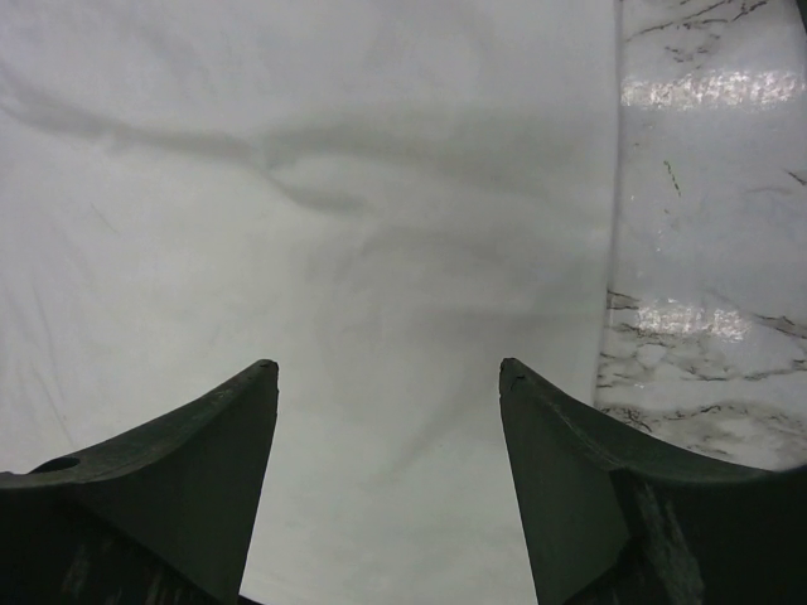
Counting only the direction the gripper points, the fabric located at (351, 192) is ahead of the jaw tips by 9.2 centimeters.
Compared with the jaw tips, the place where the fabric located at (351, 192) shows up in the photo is higher.
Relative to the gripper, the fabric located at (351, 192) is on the left.
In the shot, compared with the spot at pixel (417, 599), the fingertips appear higher.
